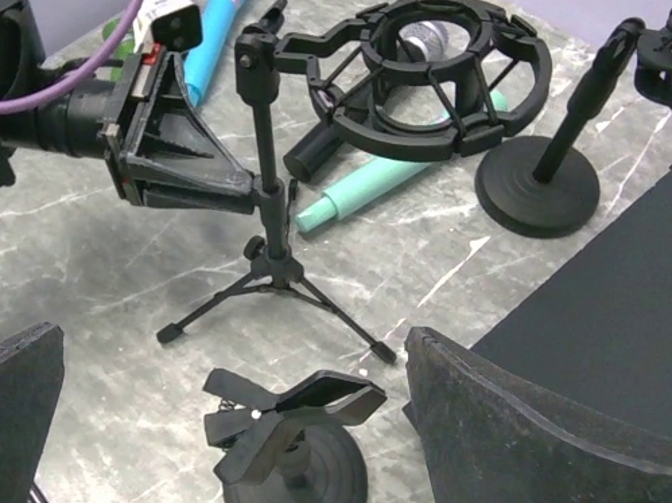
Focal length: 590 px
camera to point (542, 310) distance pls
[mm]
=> 346
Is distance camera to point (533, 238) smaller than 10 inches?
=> no
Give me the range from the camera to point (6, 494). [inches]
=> 4.2
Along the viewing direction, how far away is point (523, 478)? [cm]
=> 8.7
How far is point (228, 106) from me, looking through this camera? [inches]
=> 24.5
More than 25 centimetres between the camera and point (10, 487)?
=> no
